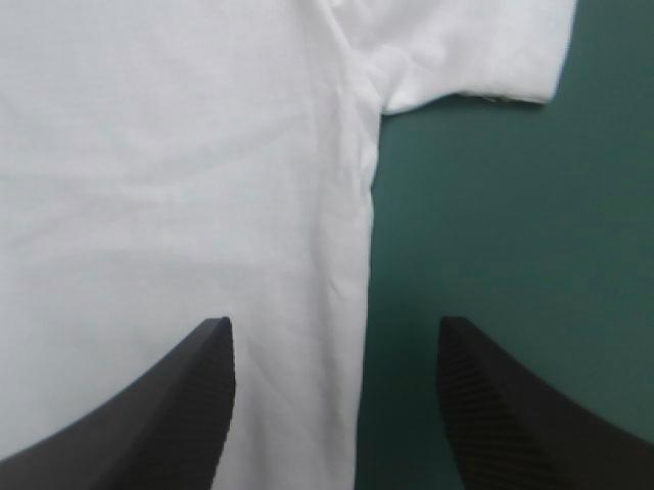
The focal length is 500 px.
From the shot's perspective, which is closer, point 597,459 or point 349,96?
point 597,459

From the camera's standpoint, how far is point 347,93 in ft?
0.574

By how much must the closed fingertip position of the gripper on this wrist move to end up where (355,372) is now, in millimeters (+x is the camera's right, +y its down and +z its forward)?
(8, 16, 40)

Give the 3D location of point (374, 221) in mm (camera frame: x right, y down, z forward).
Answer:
(17, 0, 171)

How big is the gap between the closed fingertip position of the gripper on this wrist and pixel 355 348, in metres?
0.043

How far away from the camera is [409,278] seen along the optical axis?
167 mm

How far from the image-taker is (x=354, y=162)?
171mm

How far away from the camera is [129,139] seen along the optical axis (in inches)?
7.10

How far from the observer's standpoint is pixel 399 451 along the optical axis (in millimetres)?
158

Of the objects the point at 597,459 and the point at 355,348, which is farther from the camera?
the point at 355,348

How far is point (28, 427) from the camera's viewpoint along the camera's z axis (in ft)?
0.534

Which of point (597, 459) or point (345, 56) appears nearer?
point (597, 459)

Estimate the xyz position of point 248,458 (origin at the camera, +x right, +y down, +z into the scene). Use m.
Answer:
(-0.024, 0.075, 0.161)

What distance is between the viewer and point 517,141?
0.172 meters

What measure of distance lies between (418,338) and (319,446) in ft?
0.151

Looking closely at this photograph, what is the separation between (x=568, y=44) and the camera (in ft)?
0.580

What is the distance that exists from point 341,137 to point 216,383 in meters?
0.096

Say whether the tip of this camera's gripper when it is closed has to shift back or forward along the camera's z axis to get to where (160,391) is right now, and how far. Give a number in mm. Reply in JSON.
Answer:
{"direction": "back", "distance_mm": 37}

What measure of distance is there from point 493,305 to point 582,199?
46mm

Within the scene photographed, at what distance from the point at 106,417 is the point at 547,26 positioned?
0.175 m

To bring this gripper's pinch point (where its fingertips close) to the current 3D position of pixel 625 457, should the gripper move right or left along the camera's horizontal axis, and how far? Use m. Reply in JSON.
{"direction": "right", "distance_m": 0.037}

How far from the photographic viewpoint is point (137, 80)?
184 millimetres

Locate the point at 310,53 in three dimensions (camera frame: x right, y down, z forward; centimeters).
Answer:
(-0.6, -6.0, 18.1)

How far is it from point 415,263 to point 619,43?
10.4 centimetres

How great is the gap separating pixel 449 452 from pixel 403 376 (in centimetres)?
2.6
